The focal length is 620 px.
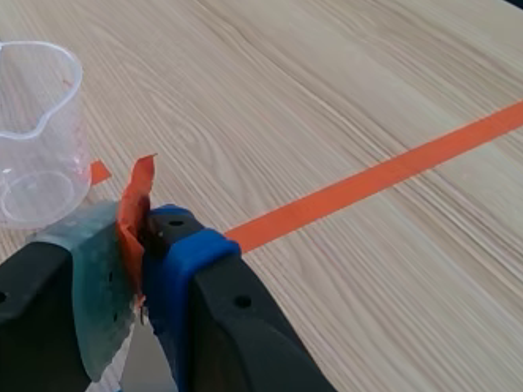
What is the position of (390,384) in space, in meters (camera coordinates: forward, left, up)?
(0.305, -0.062, -0.092)

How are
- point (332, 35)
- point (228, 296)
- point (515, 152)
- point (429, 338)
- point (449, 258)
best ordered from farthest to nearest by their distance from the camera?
point (332, 35) → point (515, 152) → point (449, 258) → point (429, 338) → point (228, 296)

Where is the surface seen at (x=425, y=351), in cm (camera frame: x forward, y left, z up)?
(31.8, -8.2, -7.9)

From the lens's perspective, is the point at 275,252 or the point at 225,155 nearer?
the point at 275,252

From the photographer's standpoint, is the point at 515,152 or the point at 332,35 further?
the point at 332,35

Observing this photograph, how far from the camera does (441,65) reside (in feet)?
1.632

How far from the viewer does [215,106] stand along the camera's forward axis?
466 millimetres

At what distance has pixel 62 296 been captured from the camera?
0.097 m

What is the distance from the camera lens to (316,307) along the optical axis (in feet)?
1.107

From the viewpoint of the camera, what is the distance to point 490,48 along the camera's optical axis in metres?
0.512

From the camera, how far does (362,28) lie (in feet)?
1.765

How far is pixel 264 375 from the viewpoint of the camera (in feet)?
0.239

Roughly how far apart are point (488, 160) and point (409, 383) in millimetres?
177

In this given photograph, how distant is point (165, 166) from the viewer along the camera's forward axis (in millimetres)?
419

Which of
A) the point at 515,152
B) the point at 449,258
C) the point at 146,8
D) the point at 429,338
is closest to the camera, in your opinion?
the point at 429,338

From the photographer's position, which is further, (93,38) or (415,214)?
(93,38)

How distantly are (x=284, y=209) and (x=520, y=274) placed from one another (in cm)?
13.7

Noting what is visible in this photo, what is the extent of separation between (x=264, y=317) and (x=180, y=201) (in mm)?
314

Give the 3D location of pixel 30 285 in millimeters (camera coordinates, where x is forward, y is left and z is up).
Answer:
(90, 35, -13)

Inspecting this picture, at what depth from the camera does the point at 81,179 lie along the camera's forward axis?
372 mm

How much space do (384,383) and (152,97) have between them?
0.279 m

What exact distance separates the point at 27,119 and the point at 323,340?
0.229 meters

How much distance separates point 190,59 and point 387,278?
0.859 ft
